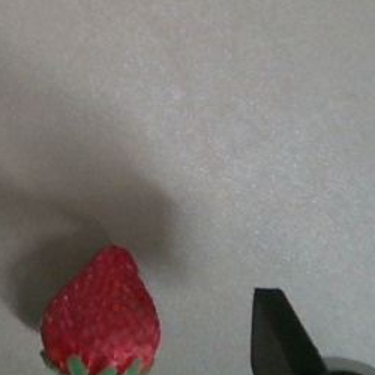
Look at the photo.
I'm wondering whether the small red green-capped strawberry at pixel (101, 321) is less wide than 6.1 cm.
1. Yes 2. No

1

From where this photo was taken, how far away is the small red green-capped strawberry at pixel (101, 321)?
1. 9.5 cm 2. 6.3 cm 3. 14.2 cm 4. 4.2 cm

3

